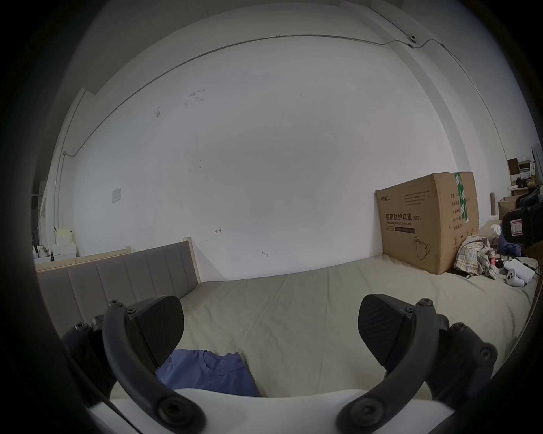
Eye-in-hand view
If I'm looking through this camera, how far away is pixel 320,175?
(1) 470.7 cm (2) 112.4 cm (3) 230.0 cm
(2)
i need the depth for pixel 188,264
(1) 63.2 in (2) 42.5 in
(2)
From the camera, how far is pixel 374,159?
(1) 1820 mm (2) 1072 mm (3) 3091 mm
(2)
